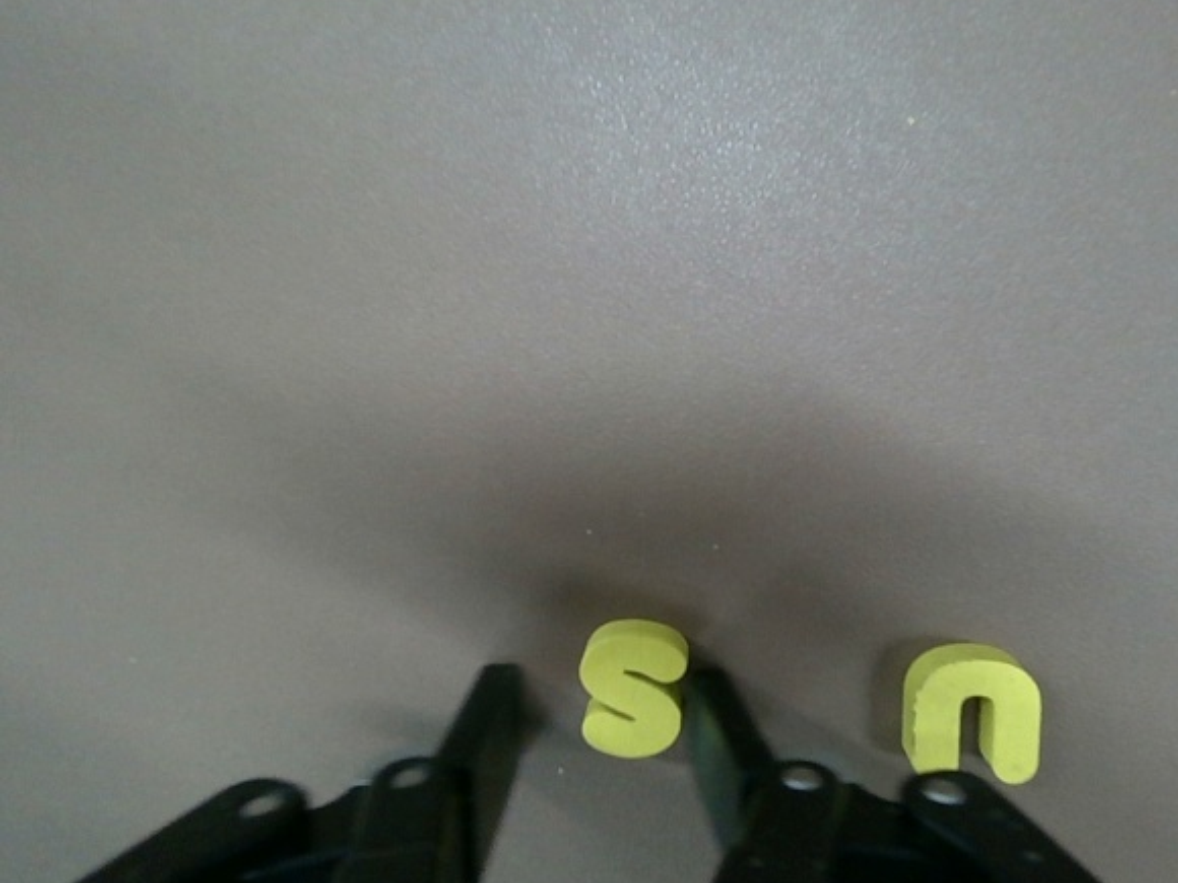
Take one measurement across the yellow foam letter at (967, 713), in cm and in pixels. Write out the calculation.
True size: about 2.5 cm
Edges: (904, 713), (1040, 713)
Apparent size = 1040 - 904 = 136 px
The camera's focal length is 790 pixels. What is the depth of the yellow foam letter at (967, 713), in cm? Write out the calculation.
Depth = focal length * true size / apparent size = 790 * 2.5 / 136 = 14.5 cm
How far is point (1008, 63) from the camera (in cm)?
13.7
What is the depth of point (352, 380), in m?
0.150
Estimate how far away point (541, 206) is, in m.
0.144
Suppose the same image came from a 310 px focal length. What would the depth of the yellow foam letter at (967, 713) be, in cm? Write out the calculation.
Depth = focal length * true size / apparent size = 310 * 2.5 / 136 = 5.7 cm
